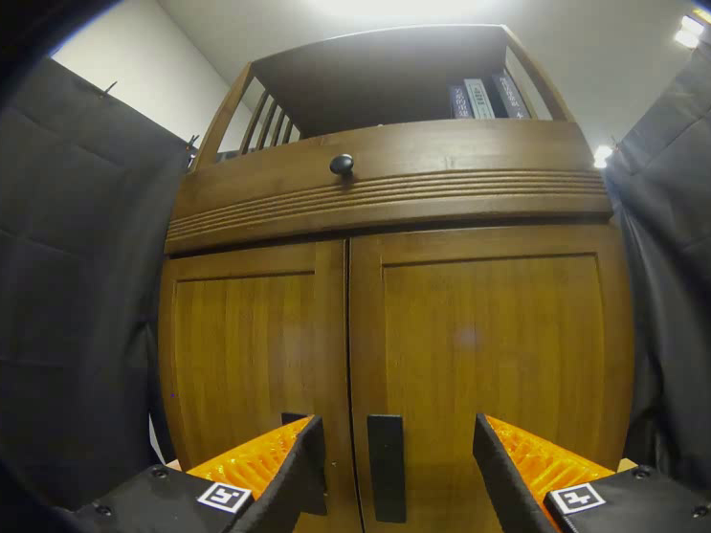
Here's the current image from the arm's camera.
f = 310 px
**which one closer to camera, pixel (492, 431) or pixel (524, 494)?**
pixel (524, 494)

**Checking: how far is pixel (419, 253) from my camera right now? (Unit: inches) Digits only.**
11.4

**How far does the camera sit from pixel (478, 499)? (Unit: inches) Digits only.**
8.0

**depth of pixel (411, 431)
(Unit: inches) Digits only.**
9.6

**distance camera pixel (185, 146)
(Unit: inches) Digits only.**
47.4

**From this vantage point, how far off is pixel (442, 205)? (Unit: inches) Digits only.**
11.6

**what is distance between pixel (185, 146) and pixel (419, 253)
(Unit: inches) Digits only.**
56.2

